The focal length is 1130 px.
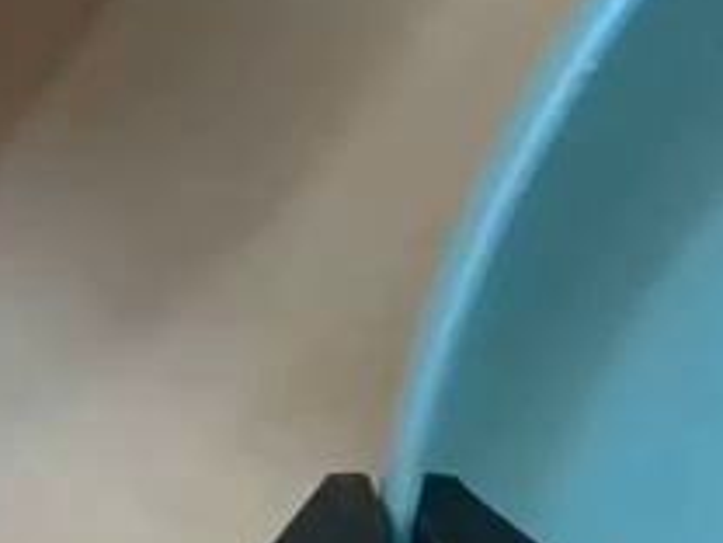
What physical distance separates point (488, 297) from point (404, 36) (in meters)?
0.026

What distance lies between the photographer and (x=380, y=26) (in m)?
0.109

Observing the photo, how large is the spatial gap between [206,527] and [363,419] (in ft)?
0.072

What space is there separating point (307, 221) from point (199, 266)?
0.039ft

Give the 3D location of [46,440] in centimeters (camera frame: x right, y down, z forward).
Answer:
(-3.4, 1.8, 11.9)

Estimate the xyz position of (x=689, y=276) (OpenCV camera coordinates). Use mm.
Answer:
(33, 1, 116)

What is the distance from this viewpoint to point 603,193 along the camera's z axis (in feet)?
0.357

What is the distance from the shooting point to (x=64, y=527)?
123mm

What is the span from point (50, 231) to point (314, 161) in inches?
1.07

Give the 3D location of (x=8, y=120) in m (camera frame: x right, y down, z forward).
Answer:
(-0.034, -0.014, 0.106)

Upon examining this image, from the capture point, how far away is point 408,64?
111 mm

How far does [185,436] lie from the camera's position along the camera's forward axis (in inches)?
4.79

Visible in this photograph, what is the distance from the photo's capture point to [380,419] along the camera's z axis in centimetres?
12.5

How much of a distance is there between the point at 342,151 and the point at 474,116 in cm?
1.4

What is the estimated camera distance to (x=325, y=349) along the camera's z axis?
121 mm

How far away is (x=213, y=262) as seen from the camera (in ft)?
0.377

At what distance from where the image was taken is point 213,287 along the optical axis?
0.381 ft
